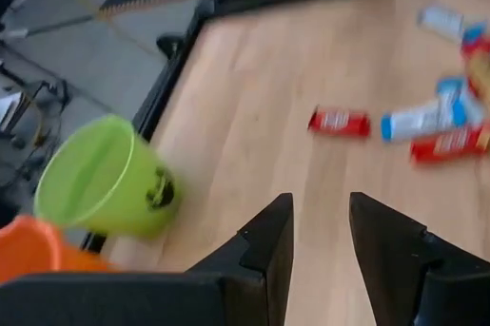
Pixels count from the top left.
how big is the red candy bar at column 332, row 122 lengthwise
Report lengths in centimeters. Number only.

7.8

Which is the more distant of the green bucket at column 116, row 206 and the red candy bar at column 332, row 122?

red candy bar

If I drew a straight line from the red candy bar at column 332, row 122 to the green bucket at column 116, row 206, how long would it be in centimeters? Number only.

27.7

